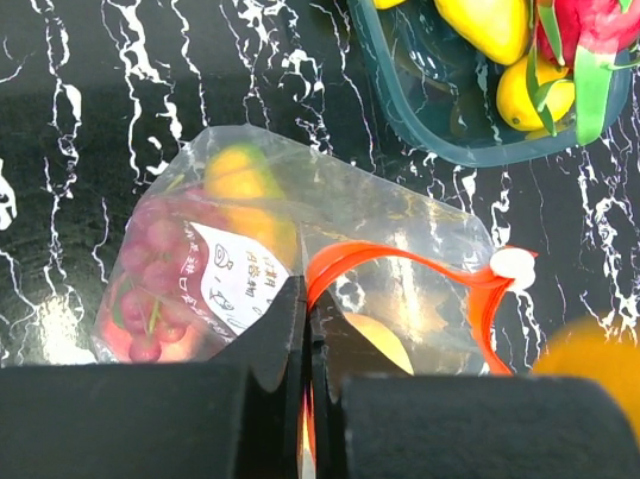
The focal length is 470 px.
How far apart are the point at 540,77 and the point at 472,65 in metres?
0.084

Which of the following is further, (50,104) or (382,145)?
(382,145)

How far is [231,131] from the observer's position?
0.375m

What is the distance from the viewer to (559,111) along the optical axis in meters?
0.394

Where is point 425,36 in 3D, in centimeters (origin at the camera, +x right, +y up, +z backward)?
(10.0, 19.4, -43.8)

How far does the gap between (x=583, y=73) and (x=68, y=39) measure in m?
0.394

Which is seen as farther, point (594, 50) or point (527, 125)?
point (527, 125)

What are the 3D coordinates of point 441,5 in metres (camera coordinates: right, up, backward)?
(0.107, 0.206, -0.402)

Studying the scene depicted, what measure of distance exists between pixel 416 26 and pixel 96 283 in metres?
0.361

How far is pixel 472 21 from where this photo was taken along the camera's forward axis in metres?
0.396

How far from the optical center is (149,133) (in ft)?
1.164

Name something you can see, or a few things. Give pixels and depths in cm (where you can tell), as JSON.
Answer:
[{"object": "dark teal tray", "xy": [458, 145]}, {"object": "pink dragon fruit", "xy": [587, 0], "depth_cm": 33.8}]

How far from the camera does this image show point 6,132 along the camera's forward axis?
0.324 m

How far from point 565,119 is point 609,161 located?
152 mm

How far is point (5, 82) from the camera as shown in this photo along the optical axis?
324mm

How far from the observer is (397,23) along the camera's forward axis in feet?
1.405

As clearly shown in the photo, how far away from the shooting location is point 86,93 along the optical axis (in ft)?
1.120

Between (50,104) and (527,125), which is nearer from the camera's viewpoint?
(50,104)
